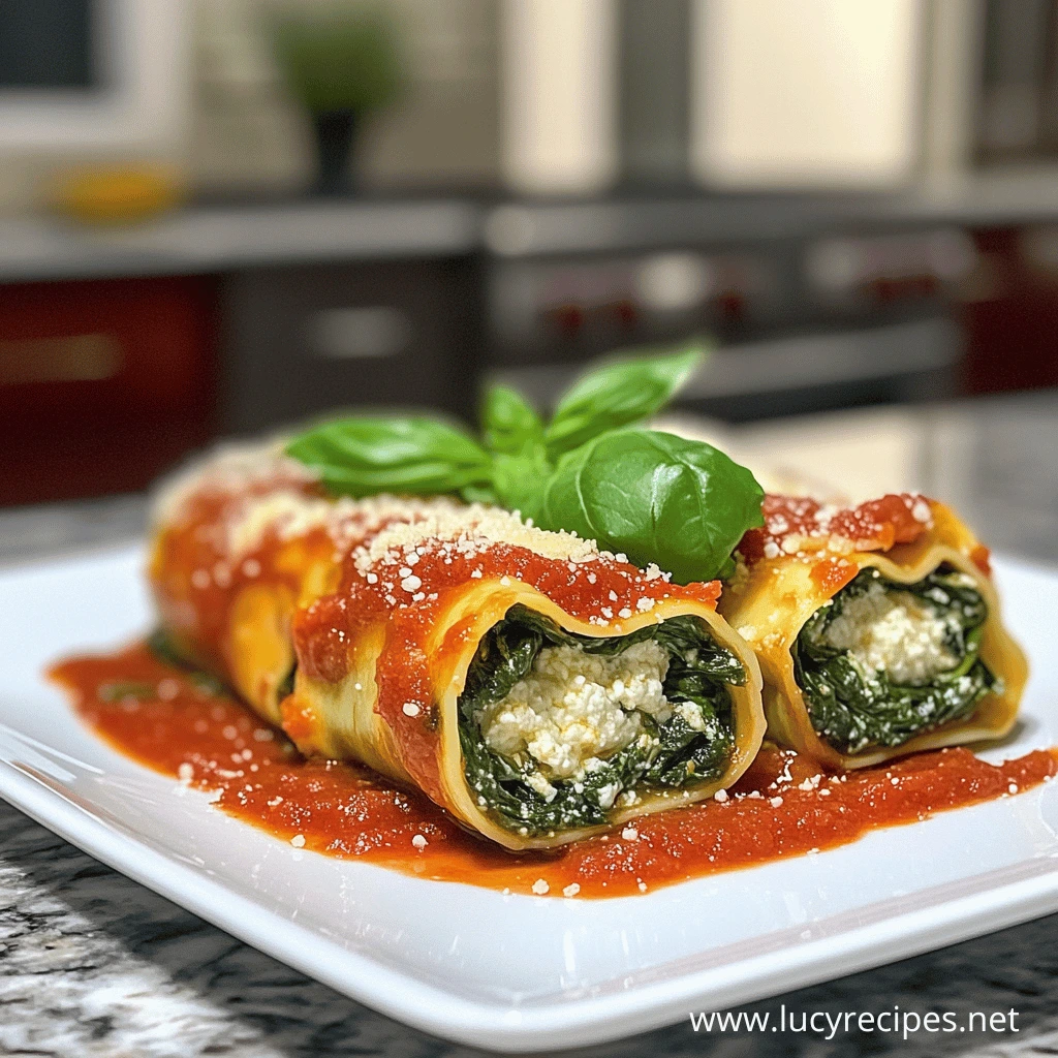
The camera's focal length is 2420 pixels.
**Question:** Can u tell how long the fresh basil sprig near [566, 466] is
Options: 16.5 cm | 32.6 cm | 8.3 cm | 4.2 cm
**Answer:** 8.3 cm

**Question:** Let me know whether the spinach lasagna roll near [455, 649] exceeds 3.1 cm in width.
Options: Yes | No
**Answer:** Yes

**Question:** Find the distance between the spinach lasagna roll near [455, 649] and the fresh basil sprig near [566, 466].
Options: 4.6 cm | 8.7 cm
**Answer:** 4.6 cm

